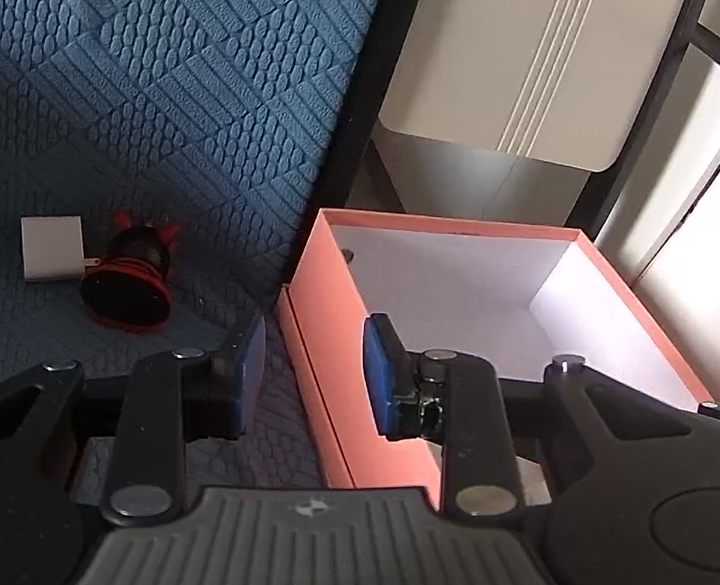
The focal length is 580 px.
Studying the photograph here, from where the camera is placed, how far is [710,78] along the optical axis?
0.576 metres

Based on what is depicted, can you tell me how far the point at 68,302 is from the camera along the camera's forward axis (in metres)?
0.431

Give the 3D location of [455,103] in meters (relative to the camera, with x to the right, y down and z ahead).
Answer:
(0.080, -0.152, 0.456)

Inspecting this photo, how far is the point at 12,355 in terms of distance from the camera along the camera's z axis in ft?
1.228

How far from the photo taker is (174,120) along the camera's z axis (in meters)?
0.403

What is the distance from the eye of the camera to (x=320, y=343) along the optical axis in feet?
1.447

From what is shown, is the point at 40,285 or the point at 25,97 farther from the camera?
the point at 40,285

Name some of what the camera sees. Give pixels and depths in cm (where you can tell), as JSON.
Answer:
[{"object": "pink box", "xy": [370, 434]}, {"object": "blue quilted cover", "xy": [160, 13], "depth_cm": 34.4}, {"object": "white charger block", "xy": [51, 249], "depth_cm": 42.0}]

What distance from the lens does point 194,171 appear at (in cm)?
43.8

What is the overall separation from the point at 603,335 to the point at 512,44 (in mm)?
304

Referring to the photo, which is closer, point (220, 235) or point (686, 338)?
point (220, 235)

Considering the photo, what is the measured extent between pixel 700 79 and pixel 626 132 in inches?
6.50

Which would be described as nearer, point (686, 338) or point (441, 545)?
point (441, 545)

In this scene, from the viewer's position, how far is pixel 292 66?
1.286 feet

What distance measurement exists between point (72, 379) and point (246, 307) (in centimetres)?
41.3

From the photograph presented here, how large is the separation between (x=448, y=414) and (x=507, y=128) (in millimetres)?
452

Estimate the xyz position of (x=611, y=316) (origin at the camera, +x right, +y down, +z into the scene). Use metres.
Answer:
(0.253, 0.031, 0.554)

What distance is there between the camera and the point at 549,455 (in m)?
0.091
